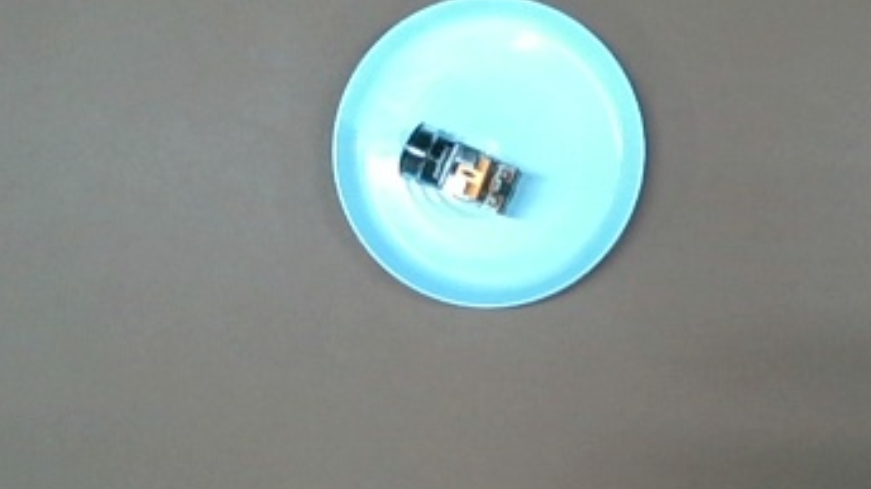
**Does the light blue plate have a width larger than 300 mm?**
no

